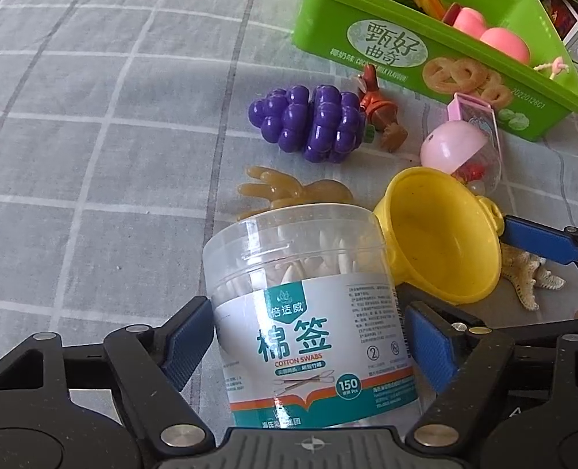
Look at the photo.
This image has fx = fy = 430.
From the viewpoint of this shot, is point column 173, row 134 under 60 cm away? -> yes
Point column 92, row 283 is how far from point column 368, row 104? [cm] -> ~20.0 cm
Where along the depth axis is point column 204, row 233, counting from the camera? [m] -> Around 0.219 m.
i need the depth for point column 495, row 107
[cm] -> Close to 30.8 cm.
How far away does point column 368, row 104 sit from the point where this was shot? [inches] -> Around 10.7 in.
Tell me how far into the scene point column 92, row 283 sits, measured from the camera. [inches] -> Around 7.6 in.
